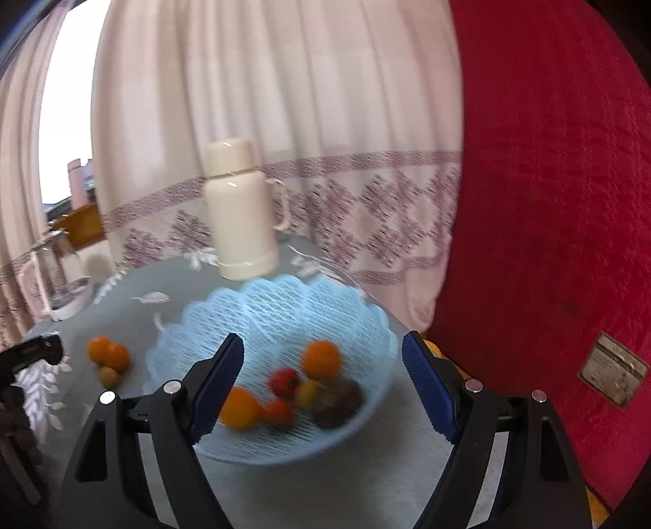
> Quick one: pixel x=505, y=276 nearer the lens than pixel x=200, y=200? True or false?
false
> in the picture how much farther away pixel x=159, y=324 is than pixel x=212, y=311
Tell me briefly.
About 5 centimeters further away.
> Give me the range from the camera to pixel x=470, y=337. Answer in a sentence.
I'd say 91 centimeters.
> Range to pixel x=247, y=326? Tell me briefly.
About 27 centimeters from the camera.
> distance camera pixel x=418, y=236
Tell me briefly.
About 88 centimeters from the camera.
> How far from pixel x=505, y=276 is pixel x=200, y=200? Answer in a sentence.
It comes to 102 centimeters.
